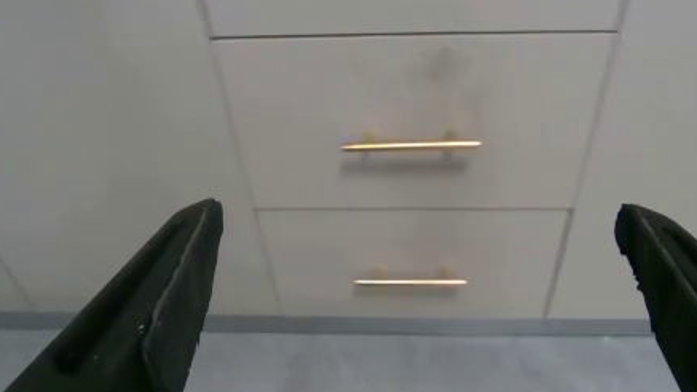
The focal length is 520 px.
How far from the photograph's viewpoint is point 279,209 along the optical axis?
708 mm

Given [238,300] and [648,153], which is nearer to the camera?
[648,153]

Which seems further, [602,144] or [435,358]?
[435,358]

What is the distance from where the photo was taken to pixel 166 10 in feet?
1.793

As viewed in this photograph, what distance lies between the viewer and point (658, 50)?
51.6cm

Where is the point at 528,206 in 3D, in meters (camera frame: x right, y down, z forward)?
(0.235, 0.014, 0.662)

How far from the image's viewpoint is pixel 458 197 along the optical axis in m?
0.665

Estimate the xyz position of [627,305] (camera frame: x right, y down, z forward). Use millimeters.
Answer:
(444, 173, 786)

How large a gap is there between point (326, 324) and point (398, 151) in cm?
38.4

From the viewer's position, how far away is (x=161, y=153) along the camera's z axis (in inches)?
26.27

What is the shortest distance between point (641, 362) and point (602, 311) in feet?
0.315

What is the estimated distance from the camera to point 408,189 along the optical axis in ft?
2.175

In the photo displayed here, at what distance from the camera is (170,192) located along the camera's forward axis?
0.709 metres

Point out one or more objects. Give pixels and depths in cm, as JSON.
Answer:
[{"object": "drawers", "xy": [412, 112], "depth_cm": 59.2}]

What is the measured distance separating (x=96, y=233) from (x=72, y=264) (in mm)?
97

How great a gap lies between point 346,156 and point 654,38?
0.353 m

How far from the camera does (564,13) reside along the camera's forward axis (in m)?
0.504
